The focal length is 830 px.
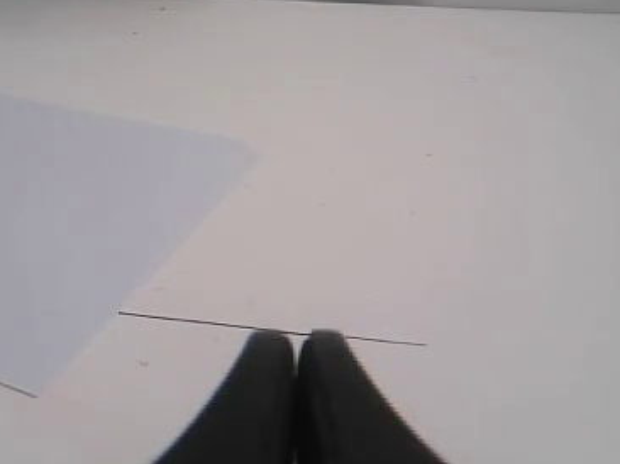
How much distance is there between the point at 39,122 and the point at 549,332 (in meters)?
0.338

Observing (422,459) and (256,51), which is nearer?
(422,459)

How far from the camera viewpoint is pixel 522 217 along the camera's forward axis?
44.4 centimetres

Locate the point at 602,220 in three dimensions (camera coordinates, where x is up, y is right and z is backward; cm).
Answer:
(0.6, 15.2, -44.2)

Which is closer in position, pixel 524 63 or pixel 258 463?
pixel 258 463

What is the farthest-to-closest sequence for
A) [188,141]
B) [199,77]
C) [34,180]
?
1. [199,77]
2. [188,141]
3. [34,180]

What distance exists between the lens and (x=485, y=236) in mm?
431

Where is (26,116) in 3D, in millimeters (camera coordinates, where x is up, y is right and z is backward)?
(75, -184, -535)

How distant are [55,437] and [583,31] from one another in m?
0.495

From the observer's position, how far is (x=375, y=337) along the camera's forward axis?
371 mm

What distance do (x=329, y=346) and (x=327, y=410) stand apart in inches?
0.79

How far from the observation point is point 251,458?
3.22 inches

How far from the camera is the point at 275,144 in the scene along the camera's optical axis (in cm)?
50.6

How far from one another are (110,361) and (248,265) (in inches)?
3.38

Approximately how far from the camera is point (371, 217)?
44.4cm

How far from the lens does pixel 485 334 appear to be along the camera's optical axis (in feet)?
1.224

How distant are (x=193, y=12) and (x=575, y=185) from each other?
355mm

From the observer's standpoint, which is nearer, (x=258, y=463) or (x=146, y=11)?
(x=258, y=463)

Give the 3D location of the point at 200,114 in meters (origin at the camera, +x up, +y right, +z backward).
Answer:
(0.076, -0.071, -0.536)

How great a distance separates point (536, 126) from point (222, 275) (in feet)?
0.765

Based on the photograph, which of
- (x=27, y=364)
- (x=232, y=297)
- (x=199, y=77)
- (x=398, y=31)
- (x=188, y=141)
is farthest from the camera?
(x=398, y=31)

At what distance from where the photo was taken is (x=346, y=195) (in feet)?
1.511

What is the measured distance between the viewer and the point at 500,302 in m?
0.391
